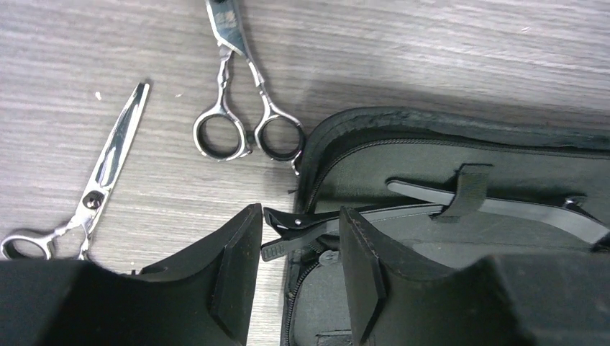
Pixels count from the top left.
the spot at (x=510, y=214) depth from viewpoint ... 0.16 meters
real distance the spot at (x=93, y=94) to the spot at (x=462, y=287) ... 0.16 meters
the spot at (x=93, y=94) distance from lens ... 0.14 meters
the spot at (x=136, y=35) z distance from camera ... 0.13 meters
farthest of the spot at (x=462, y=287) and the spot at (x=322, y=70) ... the spot at (x=322, y=70)
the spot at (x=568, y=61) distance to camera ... 0.15 meters
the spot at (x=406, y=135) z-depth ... 0.14 meters
